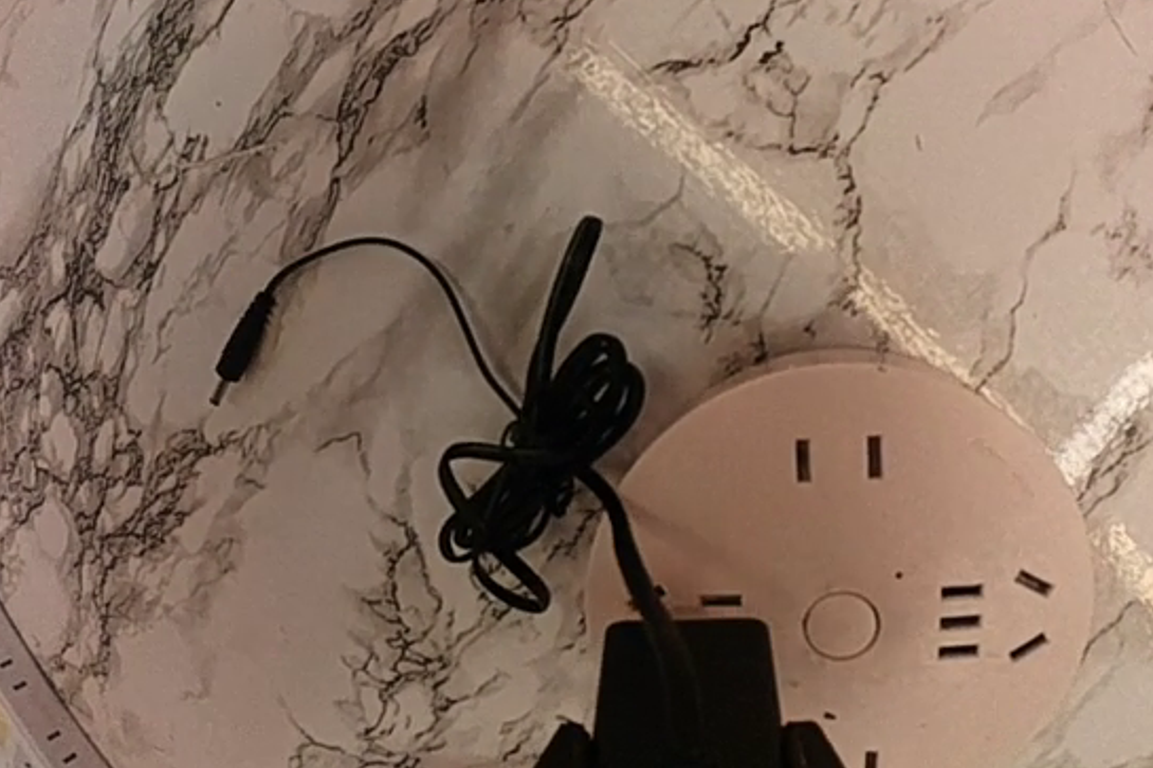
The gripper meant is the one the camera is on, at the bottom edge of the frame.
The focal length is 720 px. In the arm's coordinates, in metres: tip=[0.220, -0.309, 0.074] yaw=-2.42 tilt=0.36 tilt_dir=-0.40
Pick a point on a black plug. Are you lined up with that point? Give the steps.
Black plug: pixel (240, 350)
Going straight down, the gripper lands at: (690, 757)
Error right in the image ≈ -0.138 m
Error up in the image ≈ 0.057 m
Image right, in the arm's axes = (cos(yaw), sin(yaw)) = (cos(-2.42), sin(-2.42)) = (-0.751, -0.661)
Image up, in the arm's axes = (-sin(yaw), cos(yaw)) = (0.661, -0.751)
Move = error right * image right + error up * image up = -0.138 * (-0.751, -0.661) + 0.057 * (0.661, -0.751) = (0.141, 0.048) m
New position = tip + move = (0.220, -0.309) + (0.141, 0.048) = (0.361, -0.261) m
Length of the move = sqrt(0.141^2 + 0.048^2) = 0.149 m
Lined up (within 0.02 m)? 0.149 >= 0.02, so no
